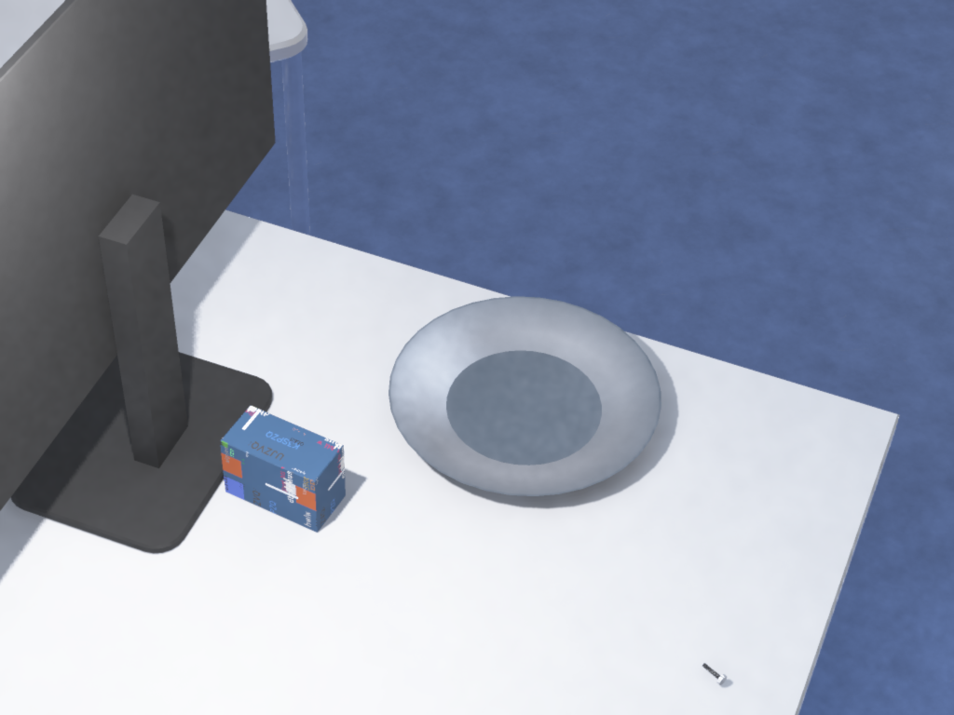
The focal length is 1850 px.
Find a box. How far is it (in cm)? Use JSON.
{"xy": [283, 468], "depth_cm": 157.5}
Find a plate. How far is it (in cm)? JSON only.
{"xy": [524, 396], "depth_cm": 173.0}
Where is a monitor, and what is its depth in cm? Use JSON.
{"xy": [105, 252], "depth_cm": 147.1}
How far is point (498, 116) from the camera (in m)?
3.17
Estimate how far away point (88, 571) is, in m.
1.58
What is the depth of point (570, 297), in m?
2.86
